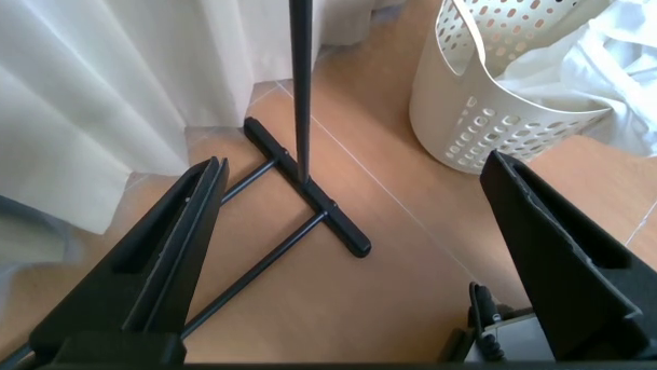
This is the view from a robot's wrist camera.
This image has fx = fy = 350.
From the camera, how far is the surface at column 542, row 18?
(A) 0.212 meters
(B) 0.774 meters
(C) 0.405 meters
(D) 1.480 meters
(B)
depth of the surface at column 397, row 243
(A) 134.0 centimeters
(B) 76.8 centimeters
(B)
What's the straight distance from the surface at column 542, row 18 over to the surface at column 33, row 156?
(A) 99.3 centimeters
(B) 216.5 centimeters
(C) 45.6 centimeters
(A)
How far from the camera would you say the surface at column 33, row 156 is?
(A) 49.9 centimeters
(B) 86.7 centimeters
(A)
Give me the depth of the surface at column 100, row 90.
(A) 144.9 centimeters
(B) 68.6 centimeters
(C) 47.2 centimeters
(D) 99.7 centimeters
(C)
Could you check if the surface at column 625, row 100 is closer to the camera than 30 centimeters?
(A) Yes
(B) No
(B)
